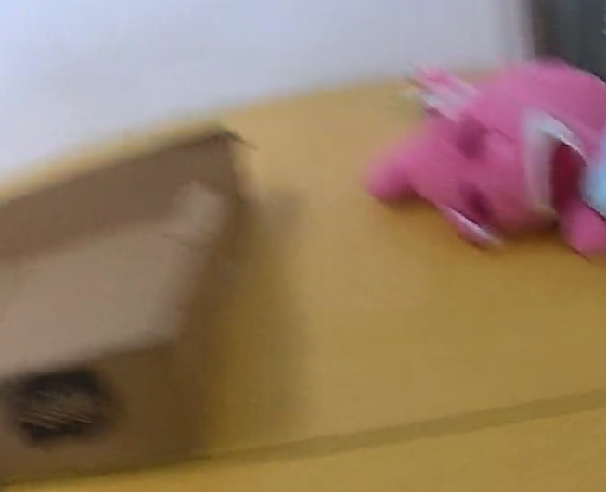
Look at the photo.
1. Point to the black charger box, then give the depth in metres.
I can't see the black charger box here.
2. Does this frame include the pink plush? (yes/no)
yes
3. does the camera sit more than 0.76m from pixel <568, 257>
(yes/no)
no
